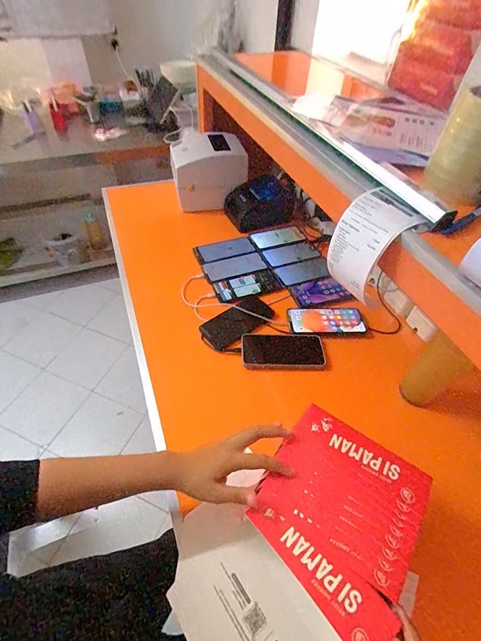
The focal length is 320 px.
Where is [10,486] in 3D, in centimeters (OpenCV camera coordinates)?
(-27.5, 19.9, 38.3)

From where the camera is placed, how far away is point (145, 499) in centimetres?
124.2

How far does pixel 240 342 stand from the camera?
675mm

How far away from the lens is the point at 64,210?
6.391ft

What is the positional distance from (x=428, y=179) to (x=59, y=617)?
81.6 cm

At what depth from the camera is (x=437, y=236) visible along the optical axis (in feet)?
1.222

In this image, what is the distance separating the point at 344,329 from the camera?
70.7cm

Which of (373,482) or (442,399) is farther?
(442,399)

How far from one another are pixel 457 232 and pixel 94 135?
1.717 meters

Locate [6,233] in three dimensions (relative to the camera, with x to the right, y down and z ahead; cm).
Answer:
(-129.5, -48.1, 177.4)

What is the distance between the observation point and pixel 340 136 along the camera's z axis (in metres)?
0.492

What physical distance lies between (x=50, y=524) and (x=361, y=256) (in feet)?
4.602

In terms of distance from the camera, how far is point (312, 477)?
408mm

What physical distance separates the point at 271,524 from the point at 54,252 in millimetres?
1963

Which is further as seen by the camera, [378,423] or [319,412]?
[378,423]

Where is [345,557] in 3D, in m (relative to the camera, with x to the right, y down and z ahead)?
(0.116, 0.261, 0.353)

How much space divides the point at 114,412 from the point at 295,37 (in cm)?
157.8

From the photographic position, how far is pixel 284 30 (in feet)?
3.388

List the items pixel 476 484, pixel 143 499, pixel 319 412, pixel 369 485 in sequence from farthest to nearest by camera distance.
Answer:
pixel 143 499
pixel 476 484
pixel 319 412
pixel 369 485

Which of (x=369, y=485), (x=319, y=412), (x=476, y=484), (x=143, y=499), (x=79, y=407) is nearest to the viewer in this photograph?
(x=369, y=485)

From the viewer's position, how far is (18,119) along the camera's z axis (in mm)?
1641

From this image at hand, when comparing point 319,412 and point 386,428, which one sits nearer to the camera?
point 319,412

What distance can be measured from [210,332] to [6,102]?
5.929ft
